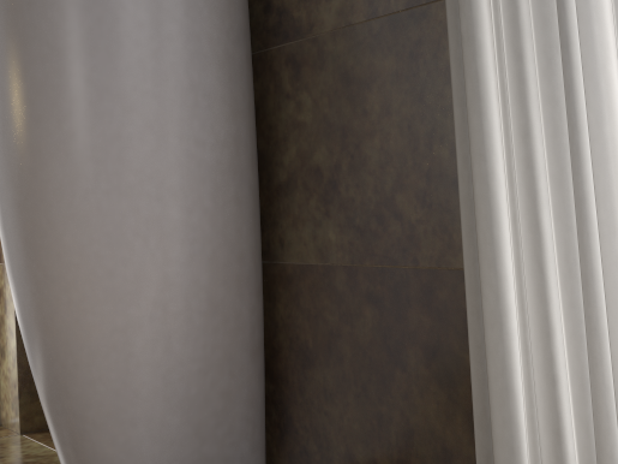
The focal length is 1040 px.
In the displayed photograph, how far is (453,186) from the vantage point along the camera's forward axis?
139 cm

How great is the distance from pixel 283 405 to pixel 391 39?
0.66 m

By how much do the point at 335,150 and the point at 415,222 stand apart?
206mm

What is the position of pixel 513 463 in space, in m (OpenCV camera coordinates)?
(0.23, 0.26, 1.27)

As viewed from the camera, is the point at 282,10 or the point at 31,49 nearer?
the point at 31,49

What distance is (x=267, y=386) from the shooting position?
182cm

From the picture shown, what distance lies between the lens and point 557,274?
3.93 ft

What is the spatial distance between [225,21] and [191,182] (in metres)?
0.26

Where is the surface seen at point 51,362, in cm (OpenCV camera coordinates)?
(-39, 19, 160)

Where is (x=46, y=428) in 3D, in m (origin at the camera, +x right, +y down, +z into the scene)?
(-0.57, 0.42, 2.31)

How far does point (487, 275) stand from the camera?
4.17 ft

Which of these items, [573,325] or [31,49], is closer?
[573,325]

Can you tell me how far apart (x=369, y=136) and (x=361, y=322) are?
0.91 feet

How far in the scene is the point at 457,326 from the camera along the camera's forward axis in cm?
141

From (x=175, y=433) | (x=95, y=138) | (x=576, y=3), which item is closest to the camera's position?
(x=576, y=3)

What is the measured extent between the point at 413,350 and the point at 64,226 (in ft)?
1.75

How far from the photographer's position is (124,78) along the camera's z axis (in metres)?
1.50

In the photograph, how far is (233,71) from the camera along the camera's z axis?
63.5 inches

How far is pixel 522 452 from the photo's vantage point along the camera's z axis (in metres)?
1.27

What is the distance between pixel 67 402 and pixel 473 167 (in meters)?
0.73

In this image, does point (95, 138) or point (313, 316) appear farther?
point (313, 316)

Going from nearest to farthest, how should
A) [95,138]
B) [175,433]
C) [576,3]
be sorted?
[576,3], [95,138], [175,433]

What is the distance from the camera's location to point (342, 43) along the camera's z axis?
5.12 ft
